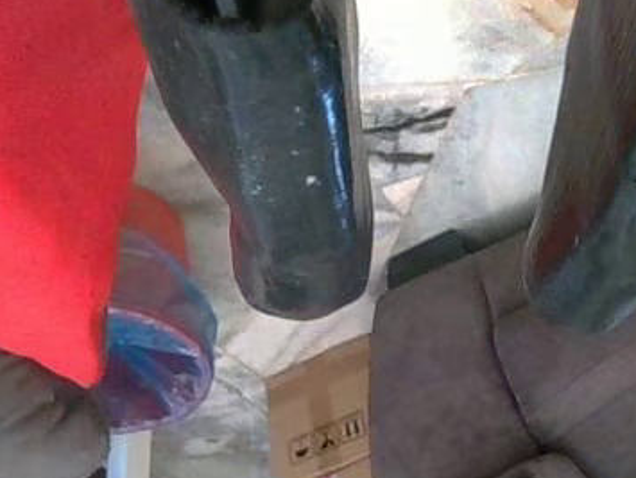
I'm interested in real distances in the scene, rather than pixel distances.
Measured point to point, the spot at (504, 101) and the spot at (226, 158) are 95.3cm apart.
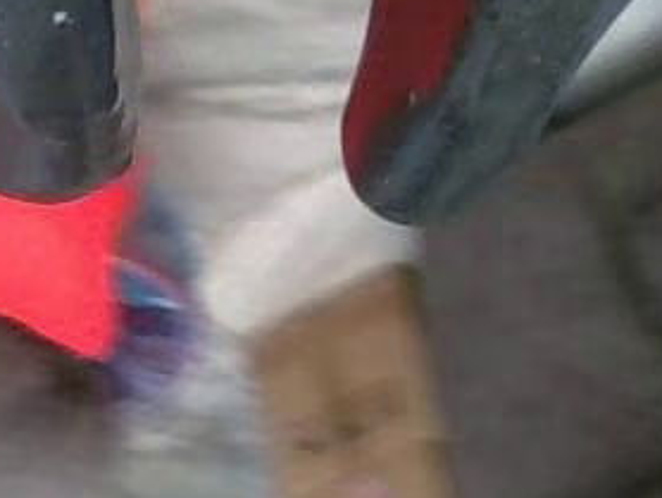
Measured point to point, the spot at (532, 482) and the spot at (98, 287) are 57.1cm apart.
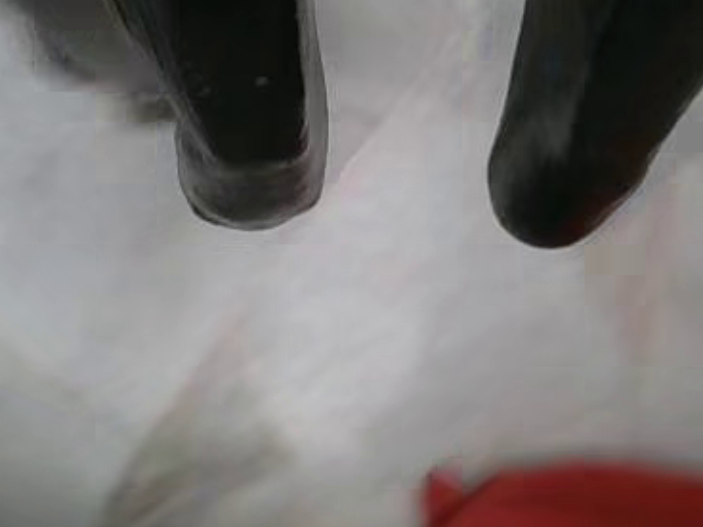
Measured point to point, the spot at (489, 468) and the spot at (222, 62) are 63.1cm apart.
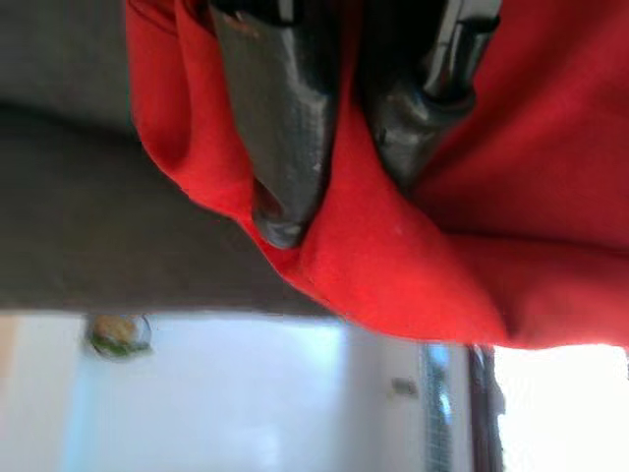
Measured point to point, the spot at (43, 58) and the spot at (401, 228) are 49.3cm apart.
